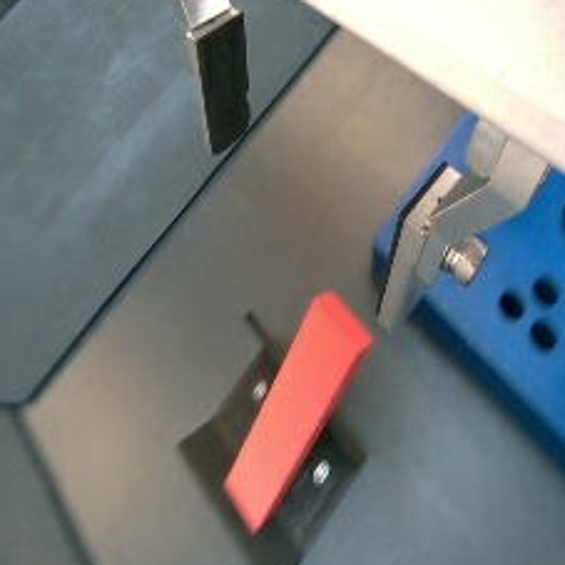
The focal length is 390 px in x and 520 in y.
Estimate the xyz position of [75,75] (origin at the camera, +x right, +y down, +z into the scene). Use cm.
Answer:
(-19.9, -15.0, 37.3)

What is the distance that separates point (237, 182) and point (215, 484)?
235 mm

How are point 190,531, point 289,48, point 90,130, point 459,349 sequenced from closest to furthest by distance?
1. point 459,349
2. point 190,531
3. point 90,130
4. point 289,48

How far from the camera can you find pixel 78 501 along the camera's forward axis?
0.369 metres

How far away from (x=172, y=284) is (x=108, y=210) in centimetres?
8.7

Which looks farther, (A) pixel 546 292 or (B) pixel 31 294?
(B) pixel 31 294

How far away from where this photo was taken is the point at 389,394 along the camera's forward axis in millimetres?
344

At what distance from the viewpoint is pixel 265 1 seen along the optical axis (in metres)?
0.425

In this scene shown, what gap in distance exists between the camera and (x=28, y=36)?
0.355 metres

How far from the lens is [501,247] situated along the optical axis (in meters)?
0.310

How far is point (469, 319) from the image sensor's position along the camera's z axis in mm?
299

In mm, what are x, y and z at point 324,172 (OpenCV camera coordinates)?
(45, -88, 414)

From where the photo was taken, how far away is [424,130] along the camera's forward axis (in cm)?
40.5

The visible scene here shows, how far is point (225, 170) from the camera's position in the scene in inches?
17.19

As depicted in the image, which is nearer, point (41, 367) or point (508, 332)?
point (508, 332)

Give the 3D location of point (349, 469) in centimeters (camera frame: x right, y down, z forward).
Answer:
(5.7, 11.8, 32.7)

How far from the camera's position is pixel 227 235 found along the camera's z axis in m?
0.415

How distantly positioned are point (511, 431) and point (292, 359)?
0.196 metres

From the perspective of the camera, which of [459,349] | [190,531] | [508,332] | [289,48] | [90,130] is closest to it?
[508,332]

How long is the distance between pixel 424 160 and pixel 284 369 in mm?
233

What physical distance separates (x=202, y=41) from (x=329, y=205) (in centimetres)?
27.7

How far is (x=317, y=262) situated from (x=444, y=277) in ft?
0.405

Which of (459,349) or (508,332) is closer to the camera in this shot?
(508,332)
